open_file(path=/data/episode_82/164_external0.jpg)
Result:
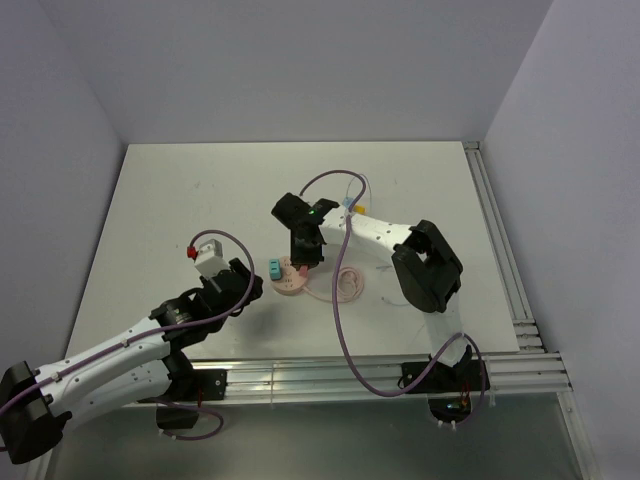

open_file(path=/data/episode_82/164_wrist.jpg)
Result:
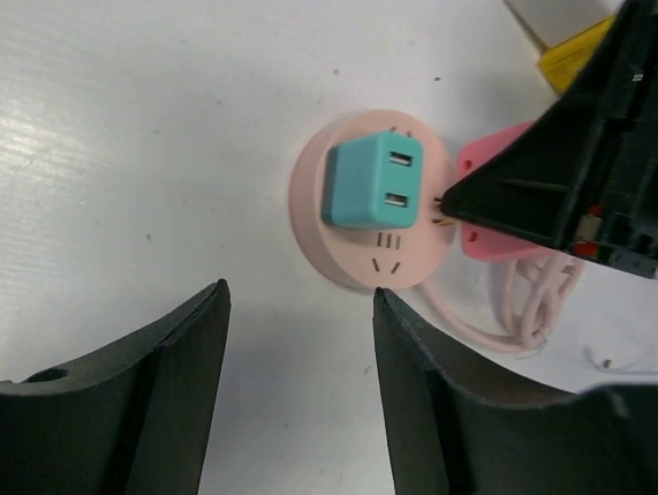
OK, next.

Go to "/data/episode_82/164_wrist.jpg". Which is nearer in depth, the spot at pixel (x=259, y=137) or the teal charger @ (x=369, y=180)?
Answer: the teal charger @ (x=369, y=180)
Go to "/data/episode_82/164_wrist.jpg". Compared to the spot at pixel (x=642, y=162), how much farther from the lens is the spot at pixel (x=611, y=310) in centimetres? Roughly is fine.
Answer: 26 cm
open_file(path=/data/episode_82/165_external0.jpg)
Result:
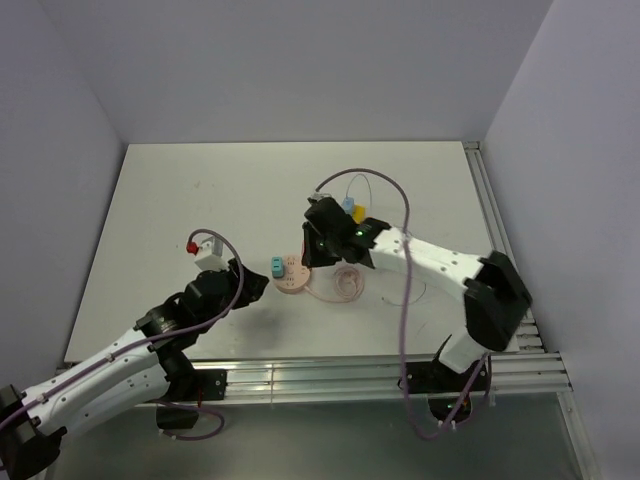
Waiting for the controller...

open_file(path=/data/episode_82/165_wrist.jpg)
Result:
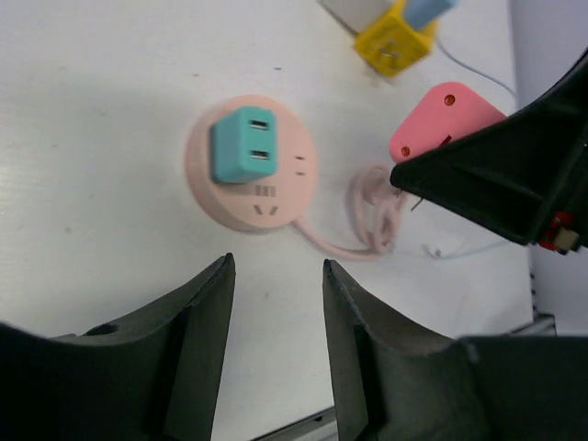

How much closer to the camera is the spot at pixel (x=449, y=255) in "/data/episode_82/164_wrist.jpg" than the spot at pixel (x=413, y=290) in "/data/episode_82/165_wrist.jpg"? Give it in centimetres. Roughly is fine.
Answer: 10 cm
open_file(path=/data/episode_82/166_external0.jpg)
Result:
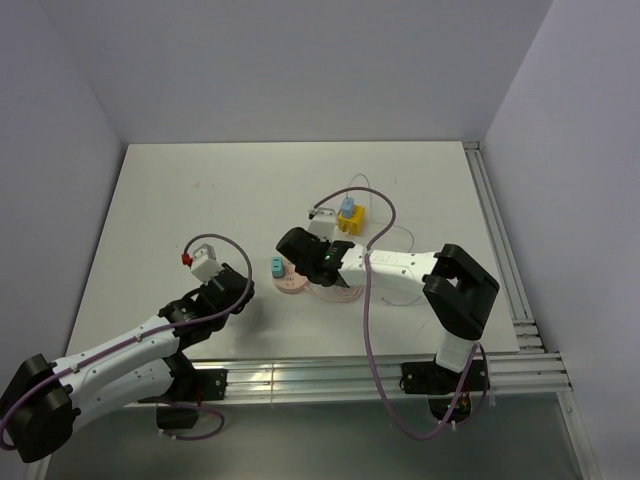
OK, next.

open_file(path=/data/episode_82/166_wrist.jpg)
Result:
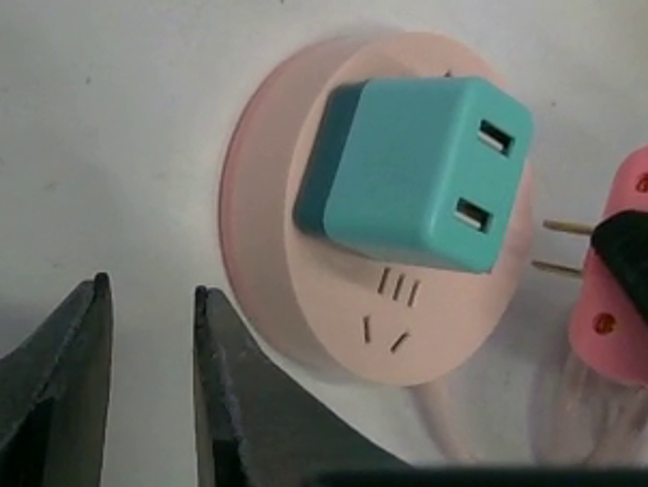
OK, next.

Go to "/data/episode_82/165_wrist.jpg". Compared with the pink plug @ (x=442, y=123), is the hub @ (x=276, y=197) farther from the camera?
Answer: yes
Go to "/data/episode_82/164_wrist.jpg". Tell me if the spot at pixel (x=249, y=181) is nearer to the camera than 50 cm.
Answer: yes
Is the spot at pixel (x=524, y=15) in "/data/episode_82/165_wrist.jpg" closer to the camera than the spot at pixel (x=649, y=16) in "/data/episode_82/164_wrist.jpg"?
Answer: no
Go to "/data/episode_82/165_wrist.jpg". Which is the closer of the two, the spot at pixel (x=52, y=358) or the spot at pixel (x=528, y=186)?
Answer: the spot at pixel (x=52, y=358)
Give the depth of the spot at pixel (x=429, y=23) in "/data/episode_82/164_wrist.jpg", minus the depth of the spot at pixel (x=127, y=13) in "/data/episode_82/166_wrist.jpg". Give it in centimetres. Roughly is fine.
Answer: 9 cm
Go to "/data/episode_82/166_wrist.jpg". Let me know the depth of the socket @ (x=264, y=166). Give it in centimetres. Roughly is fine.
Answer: 22 cm
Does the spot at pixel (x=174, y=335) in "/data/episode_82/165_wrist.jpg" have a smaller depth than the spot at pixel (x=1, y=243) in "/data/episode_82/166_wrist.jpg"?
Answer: yes
